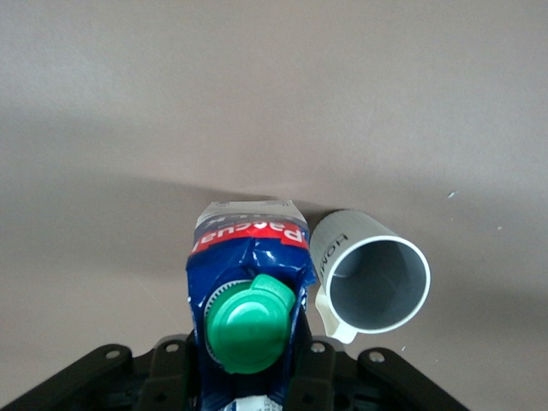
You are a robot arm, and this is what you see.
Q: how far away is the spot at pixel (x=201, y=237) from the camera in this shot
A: 14.6cm from the camera.
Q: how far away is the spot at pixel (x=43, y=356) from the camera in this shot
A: 35.1cm from the camera.
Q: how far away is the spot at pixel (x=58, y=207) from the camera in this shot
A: 31.6cm from the camera.
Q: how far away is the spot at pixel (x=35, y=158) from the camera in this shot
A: 30.4cm from the camera.
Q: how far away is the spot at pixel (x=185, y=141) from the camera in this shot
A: 31.0cm from the camera.
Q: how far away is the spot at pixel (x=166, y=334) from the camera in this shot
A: 35.5cm from the camera.
